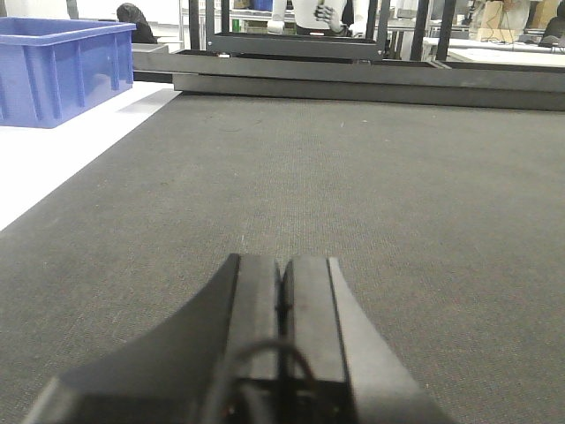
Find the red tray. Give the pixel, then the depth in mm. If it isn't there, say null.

null

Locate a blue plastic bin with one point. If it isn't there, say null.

column 61, row 66

